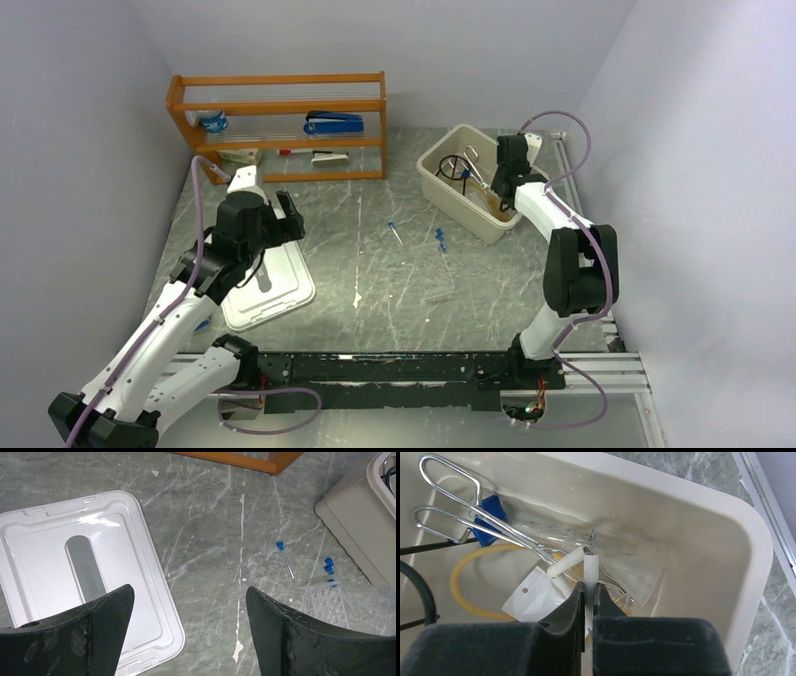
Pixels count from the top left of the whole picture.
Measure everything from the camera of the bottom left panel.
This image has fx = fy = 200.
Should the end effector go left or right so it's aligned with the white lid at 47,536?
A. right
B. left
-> B.
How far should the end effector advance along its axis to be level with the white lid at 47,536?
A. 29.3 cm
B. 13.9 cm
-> B.
